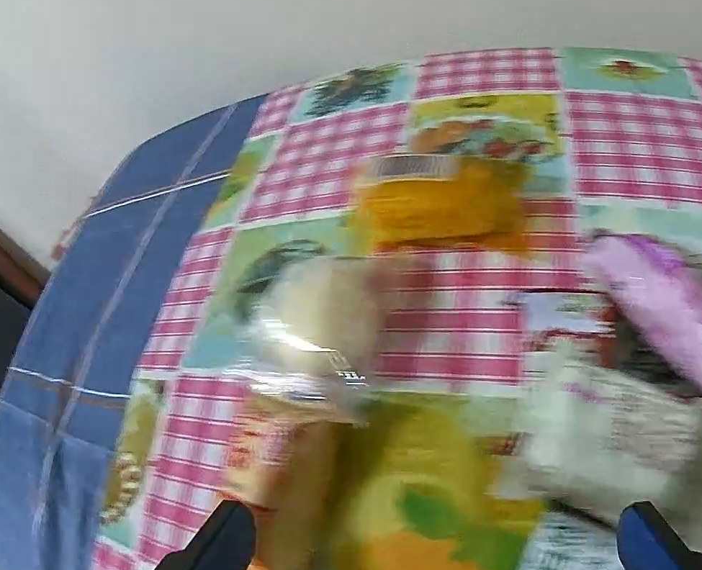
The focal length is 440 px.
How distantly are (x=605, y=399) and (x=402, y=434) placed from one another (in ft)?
0.320

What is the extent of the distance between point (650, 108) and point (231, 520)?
361 mm

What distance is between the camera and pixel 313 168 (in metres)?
0.345

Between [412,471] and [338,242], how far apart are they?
156 mm

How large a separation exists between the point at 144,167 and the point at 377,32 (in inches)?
12.94

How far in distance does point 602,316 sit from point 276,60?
0.447m

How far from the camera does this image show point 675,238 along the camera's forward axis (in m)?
0.202

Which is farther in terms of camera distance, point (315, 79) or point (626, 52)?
point (315, 79)

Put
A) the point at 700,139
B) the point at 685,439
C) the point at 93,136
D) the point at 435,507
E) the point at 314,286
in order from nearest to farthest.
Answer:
1. the point at 685,439
2. the point at 435,507
3. the point at 314,286
4. the point at 700,139
5. the point at 93,136

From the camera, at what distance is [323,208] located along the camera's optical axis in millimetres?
312

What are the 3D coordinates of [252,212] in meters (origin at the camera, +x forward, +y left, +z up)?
(0.345, 0.079, 0.059)

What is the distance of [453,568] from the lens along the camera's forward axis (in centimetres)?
15.2

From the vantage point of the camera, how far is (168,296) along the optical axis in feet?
1.091

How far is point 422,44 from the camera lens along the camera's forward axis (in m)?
0.397

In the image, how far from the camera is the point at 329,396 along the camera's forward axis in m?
0.185

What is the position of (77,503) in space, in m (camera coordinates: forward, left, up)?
(0.255, 0.214, -0.143)

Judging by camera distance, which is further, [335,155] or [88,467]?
[335,155]

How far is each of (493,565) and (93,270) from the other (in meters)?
0.459

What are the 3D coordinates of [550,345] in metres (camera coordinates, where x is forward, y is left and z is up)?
(0.154, -0.075, -0.021)

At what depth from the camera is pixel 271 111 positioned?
0.435 meters

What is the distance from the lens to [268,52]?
1.496 feet

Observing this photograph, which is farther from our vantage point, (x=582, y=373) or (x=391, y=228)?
(x=391, y=228)

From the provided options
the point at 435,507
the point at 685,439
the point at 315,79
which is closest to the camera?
the point at 685,439
